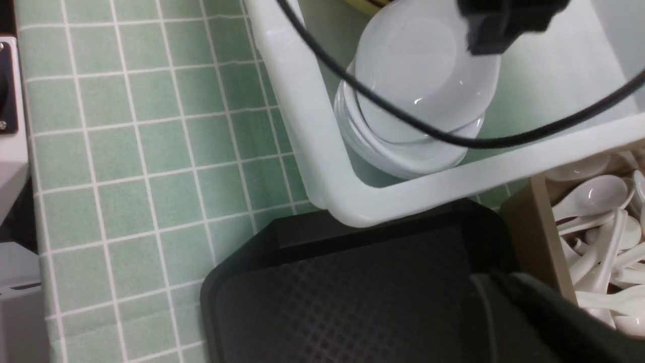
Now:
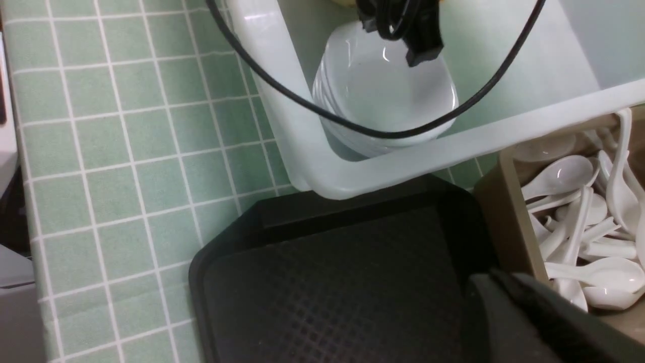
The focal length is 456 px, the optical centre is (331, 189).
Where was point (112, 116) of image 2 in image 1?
[126, 127]
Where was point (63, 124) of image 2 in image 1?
[75, 134]
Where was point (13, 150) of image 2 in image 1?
[23, 161]
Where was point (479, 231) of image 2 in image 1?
[505, 254]
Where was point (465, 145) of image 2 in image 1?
[497, 170]
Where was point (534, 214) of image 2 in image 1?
[563, 236]
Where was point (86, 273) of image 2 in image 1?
[95, 291]
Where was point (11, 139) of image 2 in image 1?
[22, 150]
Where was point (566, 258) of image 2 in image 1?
[596, 285]
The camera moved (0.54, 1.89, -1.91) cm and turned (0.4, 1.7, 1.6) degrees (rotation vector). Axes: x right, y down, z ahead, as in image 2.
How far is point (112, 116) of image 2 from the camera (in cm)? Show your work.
Same point in image 1: (126, 127)
Lens distortion: small
Corrected for the turn = (126, 127) rotated by (-0.4, -1.7, -1.6) degrees = (108, 135)
Shift in y = 135 - 116 = 19 px
Pixels from centre = 135 - 189 = -54 px
Depth = (focal length * move down - pixels from centre * move ahead) / shift = (456 * 1.89 - (-54) * (-1.91)) / 19 = (861.84 - 103.14) / 19 = 758.7 / 19 = 39.9 cm
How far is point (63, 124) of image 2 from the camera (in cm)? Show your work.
Same point in image 1: (75, 134)
Lens distortion: small
Corrected for the turn = (75, 134) rotated by (-0.4, -1.7, -1.6) degrees = (56, 144)
Shift in y = 144 - 124 = 20 px
Pixels from centre = 144 - 189 = -45 px
Depth = (focal length * move down - pixels from centre * move ahead) / shift = (456 * 1.89 - (-45) * (-1.91)) / 20 = (861.84 - 85.95) / 20 = 775.89 / 20 = 38.8 cm
